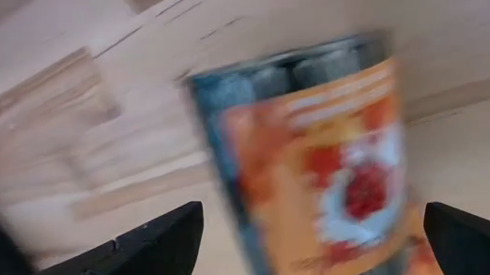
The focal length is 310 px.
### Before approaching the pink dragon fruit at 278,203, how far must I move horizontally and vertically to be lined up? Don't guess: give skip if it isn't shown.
skip

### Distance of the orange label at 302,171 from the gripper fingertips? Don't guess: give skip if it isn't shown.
approx. 23 millimeters

